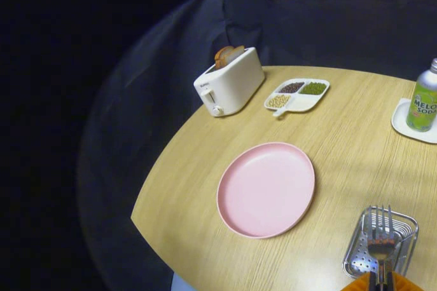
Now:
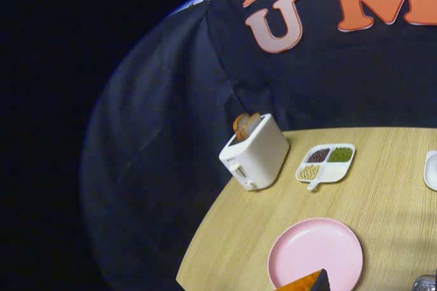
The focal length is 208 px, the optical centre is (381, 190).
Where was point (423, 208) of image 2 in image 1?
[384, 148]
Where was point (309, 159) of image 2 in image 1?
[281, 89]
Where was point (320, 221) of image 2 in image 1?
[279, 146]
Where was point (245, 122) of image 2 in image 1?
[228, 53]
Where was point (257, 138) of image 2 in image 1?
[235, 67]
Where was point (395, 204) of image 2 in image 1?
[357, 141]
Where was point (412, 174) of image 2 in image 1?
[381, 115]
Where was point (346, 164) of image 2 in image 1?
[317, 97]
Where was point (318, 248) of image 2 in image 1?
[271, 173]
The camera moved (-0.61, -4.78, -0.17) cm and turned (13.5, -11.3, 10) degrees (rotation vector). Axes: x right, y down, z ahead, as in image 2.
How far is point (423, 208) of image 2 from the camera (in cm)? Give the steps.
In image 1: (384, 148)
Lens distortion: too large to triangulate
Estimated depth: about 42.0 cm
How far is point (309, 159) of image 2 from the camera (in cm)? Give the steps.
In image 1: (281, 89)
Lens distortion: too large to triangulate
Estimated depth: about 57.2 cm
